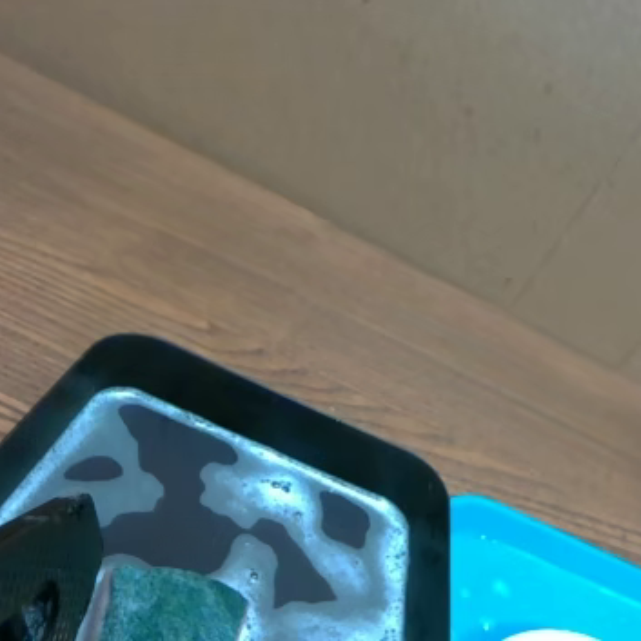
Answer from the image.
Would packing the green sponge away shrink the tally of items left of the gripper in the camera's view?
Yes.
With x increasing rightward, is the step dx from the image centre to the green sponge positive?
No.
